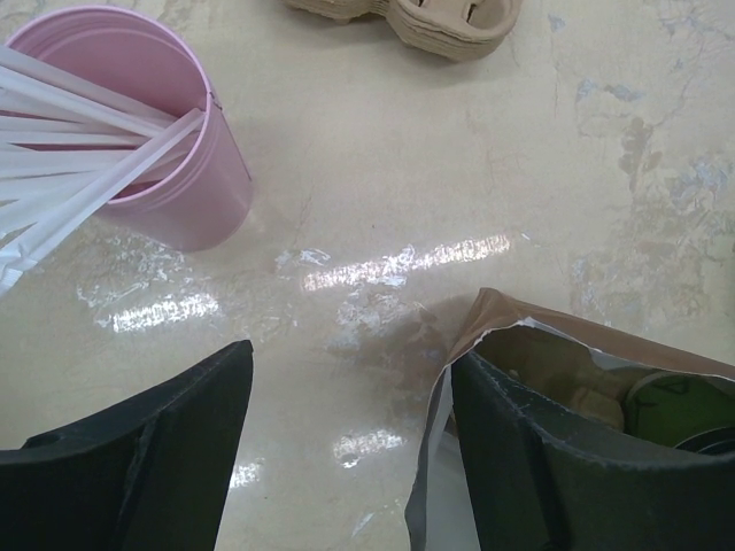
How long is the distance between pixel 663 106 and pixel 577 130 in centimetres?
9.9

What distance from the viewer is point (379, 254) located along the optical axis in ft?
1.280

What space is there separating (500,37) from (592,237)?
19.6 cm

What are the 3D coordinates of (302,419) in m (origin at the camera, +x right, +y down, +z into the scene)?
(-0.060, 0.116, 0.370)

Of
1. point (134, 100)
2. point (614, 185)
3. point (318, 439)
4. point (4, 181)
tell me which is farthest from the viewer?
point (614, 185)

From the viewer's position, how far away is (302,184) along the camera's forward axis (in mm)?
386

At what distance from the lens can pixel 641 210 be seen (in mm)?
427

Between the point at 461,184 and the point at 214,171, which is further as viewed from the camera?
the point at 461,184

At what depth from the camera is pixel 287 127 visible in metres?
0.389

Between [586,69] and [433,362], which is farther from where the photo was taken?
[586,69]

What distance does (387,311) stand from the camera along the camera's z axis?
38.7 centimetres

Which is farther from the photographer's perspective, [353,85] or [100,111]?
[353,85]

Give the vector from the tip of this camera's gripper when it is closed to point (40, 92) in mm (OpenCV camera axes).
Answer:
(-161, -119, 75)

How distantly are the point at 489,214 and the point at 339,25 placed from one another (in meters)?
0.218

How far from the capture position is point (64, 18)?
0.227 m

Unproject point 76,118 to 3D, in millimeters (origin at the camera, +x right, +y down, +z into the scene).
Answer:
(-166, -89, 247)

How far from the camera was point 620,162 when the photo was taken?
42.8 cm

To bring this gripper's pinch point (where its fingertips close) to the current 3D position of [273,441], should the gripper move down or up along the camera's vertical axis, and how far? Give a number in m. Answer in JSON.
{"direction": "down", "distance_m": 0.109}

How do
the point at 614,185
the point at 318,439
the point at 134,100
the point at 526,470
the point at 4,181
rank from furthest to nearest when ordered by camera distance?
the point at 614,185, the point at 318,439, the point at 134,100, the point at 4,181, the point at 526,470

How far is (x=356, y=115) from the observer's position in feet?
1.304

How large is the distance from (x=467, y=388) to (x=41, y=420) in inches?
14.55

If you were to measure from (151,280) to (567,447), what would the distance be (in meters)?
0.365

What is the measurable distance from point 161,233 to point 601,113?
1.334 ft

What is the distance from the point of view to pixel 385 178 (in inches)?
15.60

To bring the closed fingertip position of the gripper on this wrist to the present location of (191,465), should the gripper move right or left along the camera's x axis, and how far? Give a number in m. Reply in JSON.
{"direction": "left", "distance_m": 0.032}

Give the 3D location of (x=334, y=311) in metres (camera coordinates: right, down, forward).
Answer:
(-0.034, 0.028, 0.381)

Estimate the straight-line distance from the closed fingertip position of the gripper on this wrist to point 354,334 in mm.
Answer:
235
